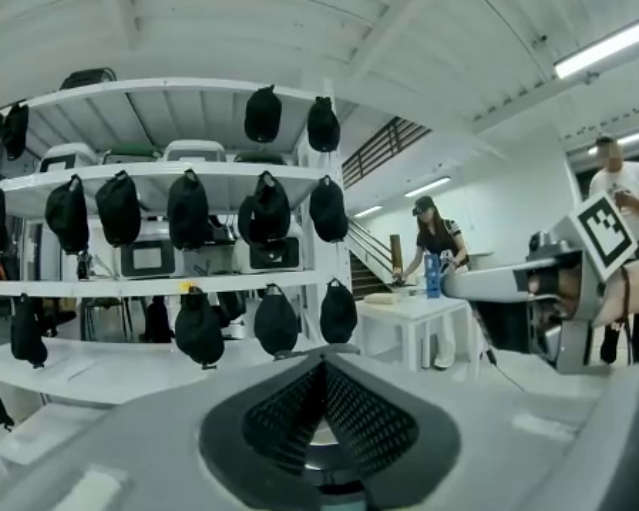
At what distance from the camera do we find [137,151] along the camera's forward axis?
764mm

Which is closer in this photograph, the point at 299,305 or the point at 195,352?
the point at 195,352

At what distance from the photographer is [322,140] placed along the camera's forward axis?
32.92 inches

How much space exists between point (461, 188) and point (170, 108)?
15.682ft

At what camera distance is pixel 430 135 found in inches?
117.17

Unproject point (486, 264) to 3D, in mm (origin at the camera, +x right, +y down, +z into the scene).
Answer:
(3089, 172, 3409)

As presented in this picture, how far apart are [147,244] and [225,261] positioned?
93.1 cm

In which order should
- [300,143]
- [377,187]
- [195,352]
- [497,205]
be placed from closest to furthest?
[195,352], [300,143], [497,205], [377,187]

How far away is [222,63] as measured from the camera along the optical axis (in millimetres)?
1313

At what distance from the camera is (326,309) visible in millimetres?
769

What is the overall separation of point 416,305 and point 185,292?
48.53 inches

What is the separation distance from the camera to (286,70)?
1.479 meters

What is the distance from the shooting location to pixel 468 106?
2070 millimetres

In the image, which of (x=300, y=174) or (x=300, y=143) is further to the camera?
(x=300, y=143)

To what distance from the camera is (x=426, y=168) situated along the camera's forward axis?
404.7 cm

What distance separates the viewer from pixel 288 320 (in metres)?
0.674

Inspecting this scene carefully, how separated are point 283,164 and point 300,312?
0.926 metres

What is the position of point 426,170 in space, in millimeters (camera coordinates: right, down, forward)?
(2270, -1816, 4109)

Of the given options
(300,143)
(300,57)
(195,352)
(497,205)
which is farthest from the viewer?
(497,205)

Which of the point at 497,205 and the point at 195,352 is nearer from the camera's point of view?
the point at 195,352

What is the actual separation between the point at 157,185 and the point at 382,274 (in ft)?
14.601

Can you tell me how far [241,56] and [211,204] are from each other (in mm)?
1381

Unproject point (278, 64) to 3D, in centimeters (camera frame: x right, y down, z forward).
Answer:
(-35.3, -161.2, 143.9)
